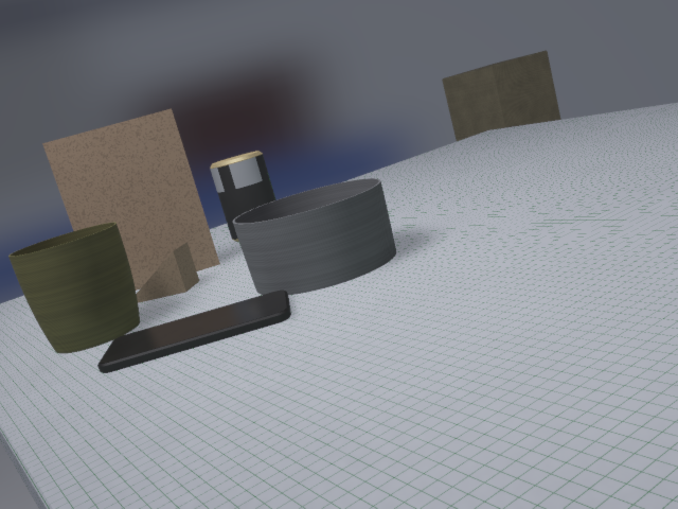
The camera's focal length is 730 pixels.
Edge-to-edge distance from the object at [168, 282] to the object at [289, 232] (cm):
9.5
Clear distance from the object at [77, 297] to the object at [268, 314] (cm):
2.8
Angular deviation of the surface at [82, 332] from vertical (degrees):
10
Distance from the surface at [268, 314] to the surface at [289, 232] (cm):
8.5
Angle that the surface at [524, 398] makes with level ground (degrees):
0
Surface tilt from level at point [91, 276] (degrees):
87
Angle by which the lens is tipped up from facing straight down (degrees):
78
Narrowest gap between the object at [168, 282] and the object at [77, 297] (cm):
2.7
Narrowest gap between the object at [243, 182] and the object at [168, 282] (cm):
18.1
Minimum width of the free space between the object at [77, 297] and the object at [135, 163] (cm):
9.7
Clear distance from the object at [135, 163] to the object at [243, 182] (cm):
6.4
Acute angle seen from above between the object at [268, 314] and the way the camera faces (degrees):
87
